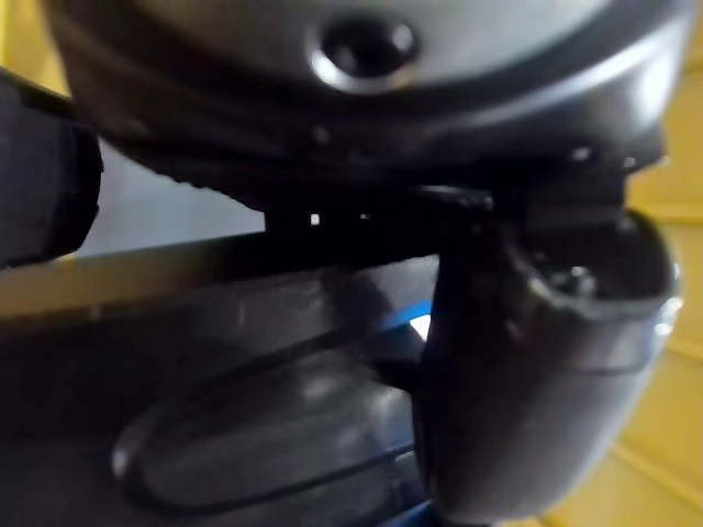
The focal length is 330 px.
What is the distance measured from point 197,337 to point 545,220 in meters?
0.07

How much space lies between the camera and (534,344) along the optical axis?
48 millimetres

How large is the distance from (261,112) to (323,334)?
0.05 meters

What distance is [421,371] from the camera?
0.07 meters

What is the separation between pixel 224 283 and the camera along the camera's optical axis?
6.7 centimetres

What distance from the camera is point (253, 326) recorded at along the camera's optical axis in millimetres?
73

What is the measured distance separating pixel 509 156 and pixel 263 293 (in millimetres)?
53

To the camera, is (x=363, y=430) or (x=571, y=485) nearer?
(x=571, y=485)

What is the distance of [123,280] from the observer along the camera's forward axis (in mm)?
66

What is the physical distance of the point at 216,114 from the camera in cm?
4.6

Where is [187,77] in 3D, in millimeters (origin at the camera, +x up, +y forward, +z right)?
(27, 43, -23)

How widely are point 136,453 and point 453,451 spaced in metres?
0.07

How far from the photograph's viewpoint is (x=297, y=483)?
9.3 cm

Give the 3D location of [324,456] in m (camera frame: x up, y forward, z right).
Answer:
(-0.049, 0.092, -0.012)

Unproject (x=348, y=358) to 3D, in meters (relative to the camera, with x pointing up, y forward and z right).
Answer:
(-0.020, 0.085, -0.005)

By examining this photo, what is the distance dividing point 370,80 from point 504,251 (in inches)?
1.20

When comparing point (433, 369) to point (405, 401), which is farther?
point (405, 401)

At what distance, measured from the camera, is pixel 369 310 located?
81 mm

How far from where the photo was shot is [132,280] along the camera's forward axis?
0.218ft

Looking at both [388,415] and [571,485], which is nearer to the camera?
[571,485]

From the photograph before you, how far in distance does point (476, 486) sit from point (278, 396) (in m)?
0.05
